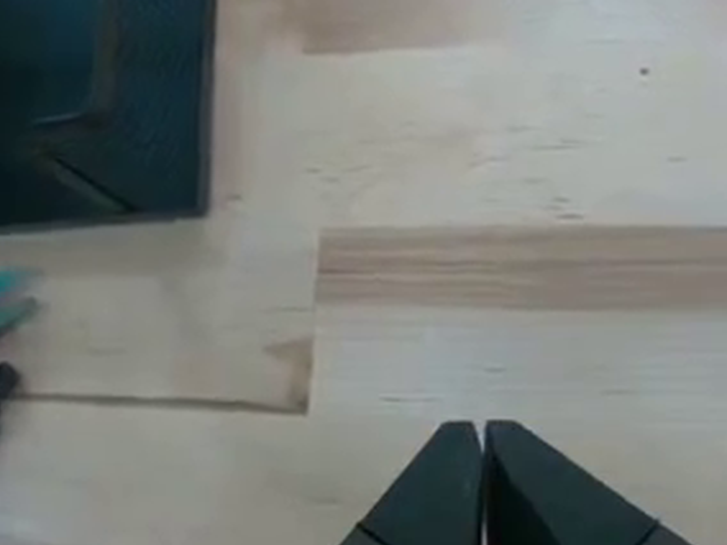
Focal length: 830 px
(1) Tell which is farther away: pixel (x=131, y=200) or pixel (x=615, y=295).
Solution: pixel (x=131, y=200)
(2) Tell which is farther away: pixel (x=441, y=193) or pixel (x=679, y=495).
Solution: pixel (x=441, y=193)
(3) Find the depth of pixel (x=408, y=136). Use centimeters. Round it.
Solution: 20
